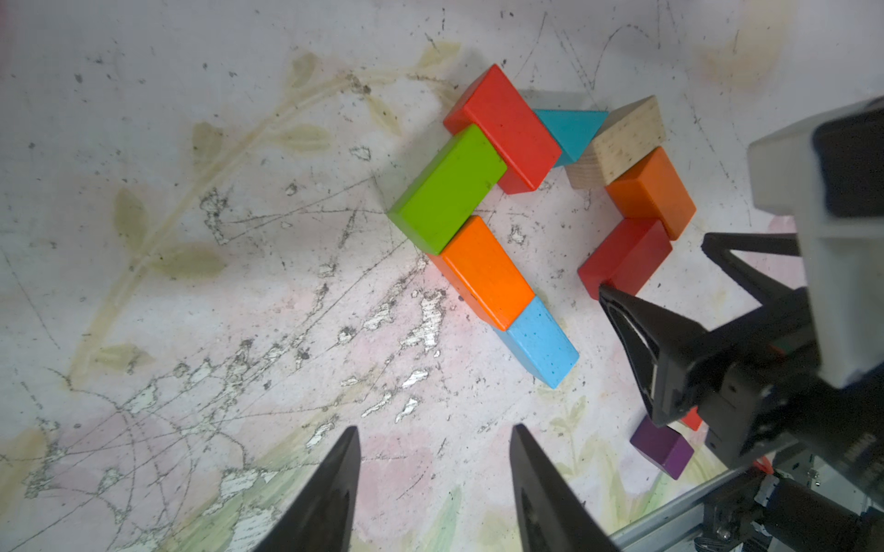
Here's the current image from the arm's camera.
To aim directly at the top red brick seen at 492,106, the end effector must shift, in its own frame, up.
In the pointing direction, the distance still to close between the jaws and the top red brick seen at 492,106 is 11.6 cm.
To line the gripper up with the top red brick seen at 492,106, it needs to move 2.9 cm to the right.
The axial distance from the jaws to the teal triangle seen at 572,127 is 13.2 cm.
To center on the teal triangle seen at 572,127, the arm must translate right.
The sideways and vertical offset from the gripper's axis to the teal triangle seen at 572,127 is 7.9 cm to the right and 7.6 cm up.
